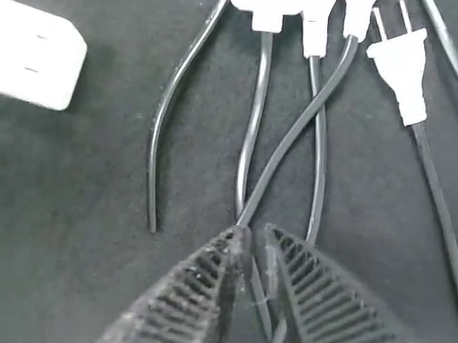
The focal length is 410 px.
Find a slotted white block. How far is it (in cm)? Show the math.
Position in the image: (36, 52)
Edge pixels: (20, 99), (47, 13)
Size in pixels = √((47 - 20)² + (99 - 13)²) = 90 px
Real size ≈ 3.1 cm
Distance = focal length × real size / size in pixels = 410 × 3.1 / 90 = 14.1 cm
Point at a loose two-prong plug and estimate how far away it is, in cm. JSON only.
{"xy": [402, 62], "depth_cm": 18.0}
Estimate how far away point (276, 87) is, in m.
0.177
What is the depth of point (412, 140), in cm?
18.9
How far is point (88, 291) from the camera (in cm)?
16.3
